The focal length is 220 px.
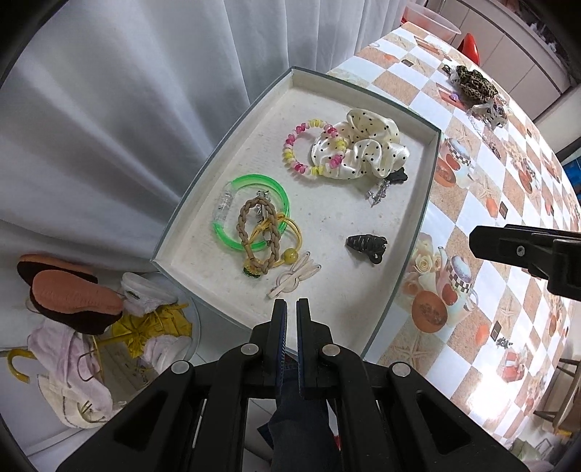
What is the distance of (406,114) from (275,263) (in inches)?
9.41

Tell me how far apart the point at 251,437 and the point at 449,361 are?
878mm

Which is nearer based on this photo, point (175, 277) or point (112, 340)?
point (175, 277)

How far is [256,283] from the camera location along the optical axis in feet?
0.691

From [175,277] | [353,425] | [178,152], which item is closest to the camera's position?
[353,425]

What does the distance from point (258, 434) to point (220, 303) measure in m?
0.854

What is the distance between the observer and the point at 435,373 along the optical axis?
0.625 feet

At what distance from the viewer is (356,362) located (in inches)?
2.63

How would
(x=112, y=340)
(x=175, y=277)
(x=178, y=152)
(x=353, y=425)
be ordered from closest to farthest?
(x=353, y=425), (x=175, y=277), (x=178, y=152), (x=112, y=340)

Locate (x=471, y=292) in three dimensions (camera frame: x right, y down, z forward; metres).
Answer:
(0.218, 0.055, 0.207)

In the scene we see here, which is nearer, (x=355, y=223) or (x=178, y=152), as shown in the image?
(x=355, y=223)

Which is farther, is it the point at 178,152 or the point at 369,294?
the point at 178,152

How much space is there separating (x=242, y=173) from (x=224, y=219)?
5.6 centimetres

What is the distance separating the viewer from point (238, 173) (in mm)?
232

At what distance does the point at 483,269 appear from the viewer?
21.2cm

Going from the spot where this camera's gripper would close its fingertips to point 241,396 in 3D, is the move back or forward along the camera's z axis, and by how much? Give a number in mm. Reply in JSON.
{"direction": "back", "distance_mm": 77}

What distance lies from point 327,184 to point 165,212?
0.583 metres

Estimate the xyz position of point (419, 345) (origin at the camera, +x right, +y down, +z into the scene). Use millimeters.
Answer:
(137, 105, 198)

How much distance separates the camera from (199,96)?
0.414 m

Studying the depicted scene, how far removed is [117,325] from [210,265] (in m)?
0.756

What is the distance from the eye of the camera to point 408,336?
0.657ft

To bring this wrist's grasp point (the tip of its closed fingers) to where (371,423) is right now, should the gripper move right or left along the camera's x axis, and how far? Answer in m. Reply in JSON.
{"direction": "right", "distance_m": 0.020}

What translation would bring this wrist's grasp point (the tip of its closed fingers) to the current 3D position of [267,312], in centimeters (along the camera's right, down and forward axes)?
(-2.4, 2.6, 7.6)

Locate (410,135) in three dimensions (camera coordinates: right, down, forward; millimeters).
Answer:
(155, -148, 239)

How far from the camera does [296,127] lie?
8.90 inches

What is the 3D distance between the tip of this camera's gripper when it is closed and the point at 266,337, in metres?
0.046

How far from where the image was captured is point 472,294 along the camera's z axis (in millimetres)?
206
